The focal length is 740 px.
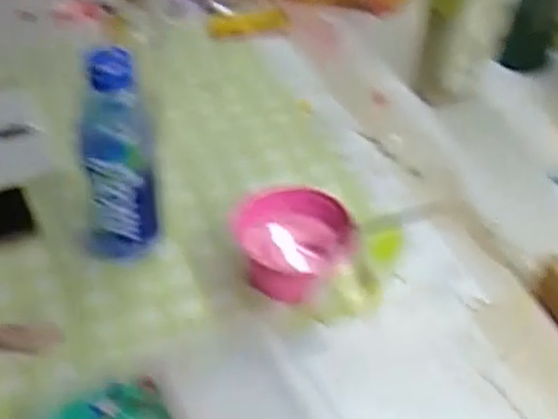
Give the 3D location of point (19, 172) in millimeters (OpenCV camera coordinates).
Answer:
(-272, -38, 786)

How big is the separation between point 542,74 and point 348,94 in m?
0.301

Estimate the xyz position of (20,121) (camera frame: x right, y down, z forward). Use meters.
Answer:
(-0.288, -0.097, 0.834)

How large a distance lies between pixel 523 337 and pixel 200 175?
39.6 centimetres

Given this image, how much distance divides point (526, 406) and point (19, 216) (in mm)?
516

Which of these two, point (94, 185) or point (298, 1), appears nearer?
point (94, 185)

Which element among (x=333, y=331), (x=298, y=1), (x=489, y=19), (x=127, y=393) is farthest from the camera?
(x=298, y=1)

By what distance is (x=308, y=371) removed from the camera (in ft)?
2.077

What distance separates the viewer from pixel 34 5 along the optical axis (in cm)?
103.8

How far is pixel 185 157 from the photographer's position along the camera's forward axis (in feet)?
2.884

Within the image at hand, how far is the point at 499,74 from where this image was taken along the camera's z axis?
1.024 meters

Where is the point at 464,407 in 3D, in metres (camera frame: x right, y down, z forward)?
(0.156, 0.166, 0.618)

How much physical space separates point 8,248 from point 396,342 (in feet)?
1.245

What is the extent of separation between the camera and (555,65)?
1.038 m

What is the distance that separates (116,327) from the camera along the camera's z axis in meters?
0.656

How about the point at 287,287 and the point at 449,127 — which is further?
the point at 449,127

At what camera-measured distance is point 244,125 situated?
3.035ft

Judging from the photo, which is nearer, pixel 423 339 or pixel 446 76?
pixel 423 339

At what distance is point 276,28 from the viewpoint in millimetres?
1046

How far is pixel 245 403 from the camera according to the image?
605mm

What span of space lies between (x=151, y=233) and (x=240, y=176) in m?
0.181

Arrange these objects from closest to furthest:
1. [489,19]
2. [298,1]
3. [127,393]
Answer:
[127,393], [489,19], [298,1]

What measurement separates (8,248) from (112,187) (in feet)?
0.485
